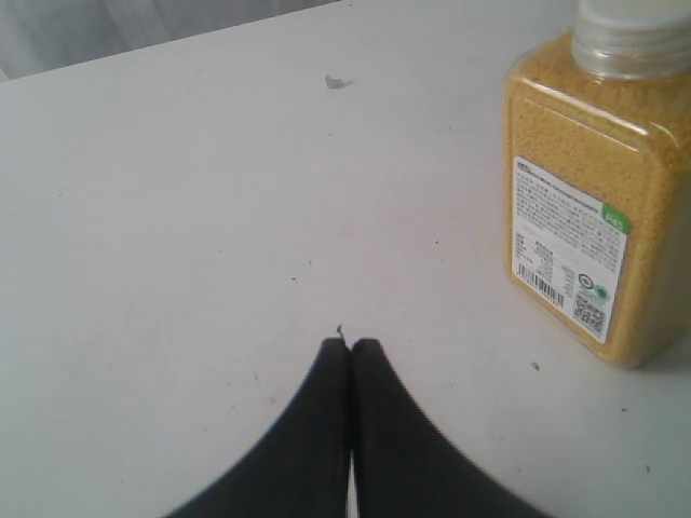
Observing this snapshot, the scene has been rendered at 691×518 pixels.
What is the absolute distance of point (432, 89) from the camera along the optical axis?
465 mm

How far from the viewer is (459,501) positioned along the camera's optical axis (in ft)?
0.202

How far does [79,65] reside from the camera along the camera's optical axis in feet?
2.306

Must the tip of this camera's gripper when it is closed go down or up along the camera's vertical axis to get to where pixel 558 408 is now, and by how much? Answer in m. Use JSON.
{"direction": "down", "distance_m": 0.045}

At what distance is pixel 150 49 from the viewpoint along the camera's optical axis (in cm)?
69.1

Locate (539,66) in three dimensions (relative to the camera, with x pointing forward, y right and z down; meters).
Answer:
(0.198, 0.072, -0.062)

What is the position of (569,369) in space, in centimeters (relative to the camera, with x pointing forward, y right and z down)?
(25.0, 10.5, 6.3)

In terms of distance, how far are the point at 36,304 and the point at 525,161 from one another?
32.7 centimetres

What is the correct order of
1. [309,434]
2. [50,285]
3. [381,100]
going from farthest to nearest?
1. [381,100]
2. [50,285]
3. [309,434]

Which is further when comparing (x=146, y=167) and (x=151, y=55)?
(x=151, y=55)

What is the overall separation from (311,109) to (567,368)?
1.060ft

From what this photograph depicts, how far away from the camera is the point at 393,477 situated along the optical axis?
0.067 metres

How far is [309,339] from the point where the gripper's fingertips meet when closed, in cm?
17.7

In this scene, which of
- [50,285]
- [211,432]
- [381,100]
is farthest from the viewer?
[381,100]

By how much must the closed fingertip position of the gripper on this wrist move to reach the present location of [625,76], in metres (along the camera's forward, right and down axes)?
(0.050, 0.087, -0.082)

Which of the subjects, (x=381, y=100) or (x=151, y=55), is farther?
(x=151, y=55)

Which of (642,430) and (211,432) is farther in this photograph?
(211,432)

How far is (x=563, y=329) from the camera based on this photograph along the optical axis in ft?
0.872

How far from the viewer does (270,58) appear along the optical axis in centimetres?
58.8

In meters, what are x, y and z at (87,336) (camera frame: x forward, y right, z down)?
(0.332, -0.158, 0.063)

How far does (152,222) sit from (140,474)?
0.200m

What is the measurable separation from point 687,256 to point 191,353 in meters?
0.245

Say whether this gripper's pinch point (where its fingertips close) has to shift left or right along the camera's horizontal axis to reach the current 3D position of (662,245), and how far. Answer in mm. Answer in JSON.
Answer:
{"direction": "right", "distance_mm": 108}

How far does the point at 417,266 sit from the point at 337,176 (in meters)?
0.115

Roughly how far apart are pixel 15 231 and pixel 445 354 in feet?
1.198

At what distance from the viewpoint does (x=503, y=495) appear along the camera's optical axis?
0.209 feet

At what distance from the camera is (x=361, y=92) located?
0.489m
